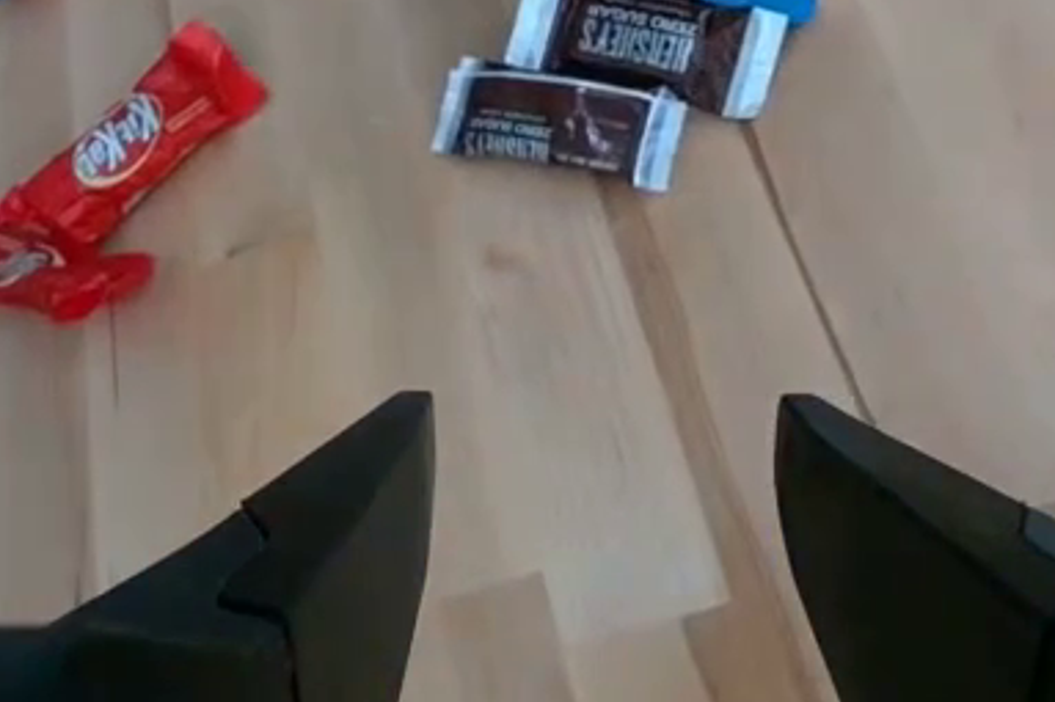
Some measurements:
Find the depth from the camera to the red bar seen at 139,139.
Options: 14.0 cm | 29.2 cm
29.2 cm
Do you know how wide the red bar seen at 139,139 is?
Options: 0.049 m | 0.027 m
0.027 m
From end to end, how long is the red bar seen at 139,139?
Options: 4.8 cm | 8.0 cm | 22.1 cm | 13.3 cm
8.0 cm
